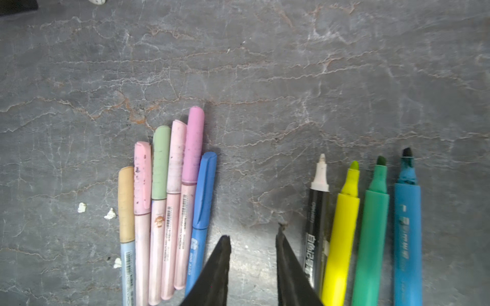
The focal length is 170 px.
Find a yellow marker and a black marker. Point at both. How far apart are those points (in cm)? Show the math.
Yellow marker: at (347, 200), depth ≈ 12.9 cm
Black marker: at (315, 246), depth ≈ 12.7 cm
Gap in the image plane ≈ 4.0 cm
Depth gap = 12.9 − 12.7 = 0.2 cm
Distance = √(gap in the image plane² + depth gap²) = √(4.0² + 0.2²) = 4.0 cm
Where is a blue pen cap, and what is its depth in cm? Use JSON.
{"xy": [205, 186], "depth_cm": 13.7}
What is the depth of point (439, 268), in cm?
13.2
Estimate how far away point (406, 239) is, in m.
0.125
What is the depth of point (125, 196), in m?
0.146
